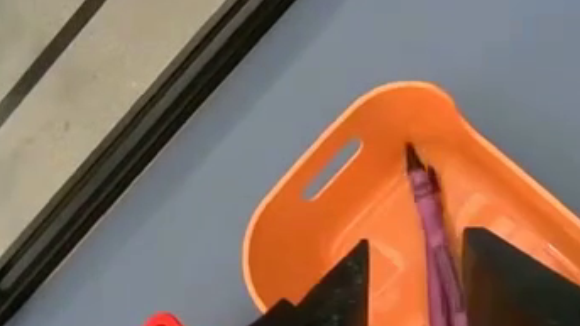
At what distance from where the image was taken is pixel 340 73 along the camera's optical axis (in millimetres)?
282

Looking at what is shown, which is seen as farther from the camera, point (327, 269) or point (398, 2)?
point (398, 2)

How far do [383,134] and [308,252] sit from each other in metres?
0.062

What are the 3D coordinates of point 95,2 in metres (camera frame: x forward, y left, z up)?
(1.659, 0.561, 0.468)

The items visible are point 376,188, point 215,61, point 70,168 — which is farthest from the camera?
point 70,168

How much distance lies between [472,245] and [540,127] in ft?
0.526

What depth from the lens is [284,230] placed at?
8.89 inches

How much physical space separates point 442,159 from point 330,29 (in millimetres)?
98

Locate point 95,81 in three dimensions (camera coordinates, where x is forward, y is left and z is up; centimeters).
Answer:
(158.1, 53.3, 22.5)

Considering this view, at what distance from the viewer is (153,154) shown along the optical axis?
1.055 feet

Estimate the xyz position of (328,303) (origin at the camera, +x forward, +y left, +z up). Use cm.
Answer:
(7.2, -0.5, -1.9)

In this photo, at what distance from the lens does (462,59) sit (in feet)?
0.834

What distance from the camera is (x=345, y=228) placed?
0.251 meters

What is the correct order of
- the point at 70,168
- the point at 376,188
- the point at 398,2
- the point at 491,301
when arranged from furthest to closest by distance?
1. the point at 70,168
2. the point at 398,2
3. the point at 376,188
4. the point at 491,301

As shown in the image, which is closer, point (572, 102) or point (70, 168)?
point (572, 102)

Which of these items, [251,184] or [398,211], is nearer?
[398,211]

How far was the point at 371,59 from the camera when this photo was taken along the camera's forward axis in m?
0.276

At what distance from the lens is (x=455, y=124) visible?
0.669 ft

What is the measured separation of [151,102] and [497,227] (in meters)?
0.194

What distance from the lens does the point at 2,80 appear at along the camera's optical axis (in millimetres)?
1759

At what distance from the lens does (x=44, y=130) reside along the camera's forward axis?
5.334 ft

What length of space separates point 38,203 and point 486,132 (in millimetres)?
1544

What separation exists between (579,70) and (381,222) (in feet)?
0.364
